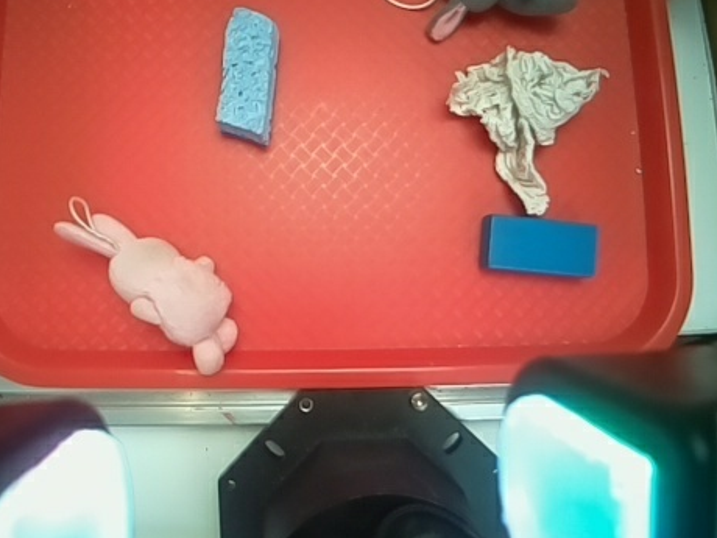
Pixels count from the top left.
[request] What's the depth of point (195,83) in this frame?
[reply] 28.4 centimeters.
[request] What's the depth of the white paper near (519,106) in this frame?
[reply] 27.4 centimeters.
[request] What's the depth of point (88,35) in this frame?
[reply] 27.9 centimeters.
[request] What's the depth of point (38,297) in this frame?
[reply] 27.1 centimeters.
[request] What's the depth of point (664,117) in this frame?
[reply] 29.9 centimeters.
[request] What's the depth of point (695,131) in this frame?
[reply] 32.1 centimeters.
